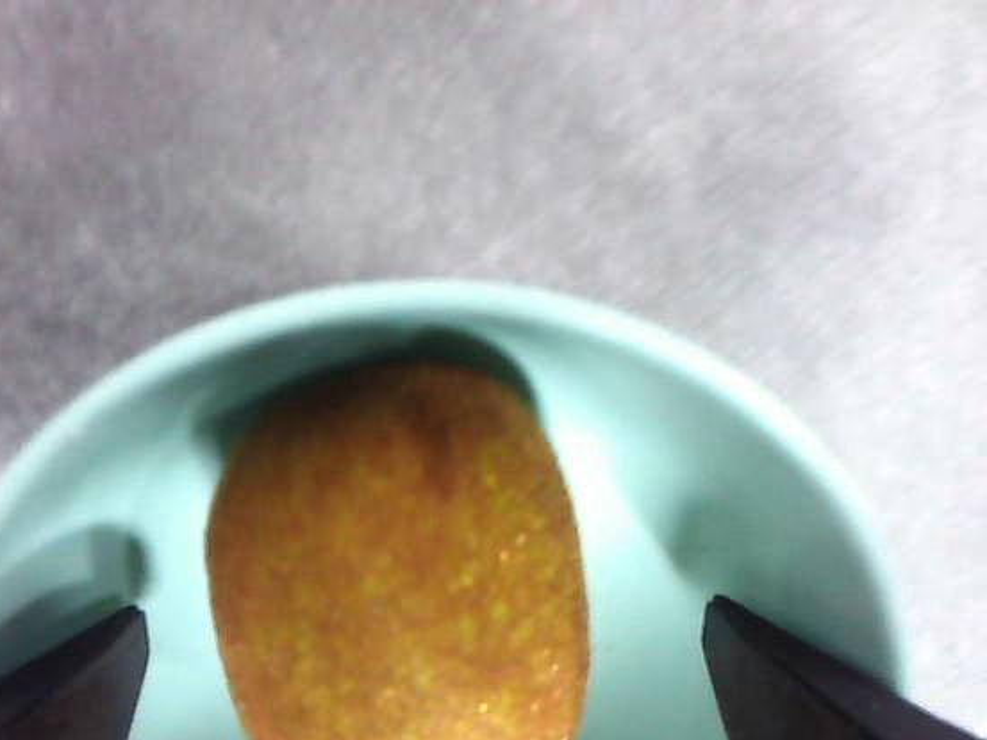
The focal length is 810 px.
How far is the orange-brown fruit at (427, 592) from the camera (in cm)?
11.4
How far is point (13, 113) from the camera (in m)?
0.130
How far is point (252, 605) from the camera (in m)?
0.107
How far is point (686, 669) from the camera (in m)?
0.140
